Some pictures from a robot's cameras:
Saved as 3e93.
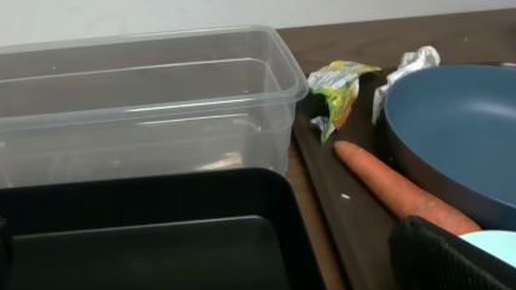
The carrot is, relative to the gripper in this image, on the right.
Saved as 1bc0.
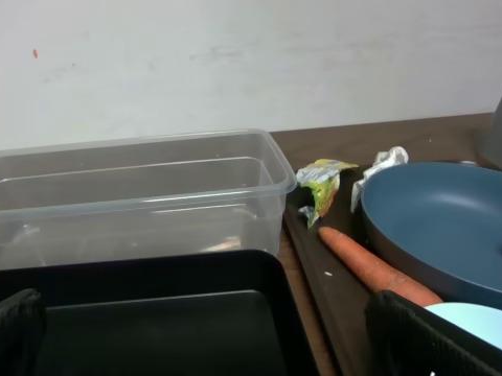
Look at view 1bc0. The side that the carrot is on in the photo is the right.
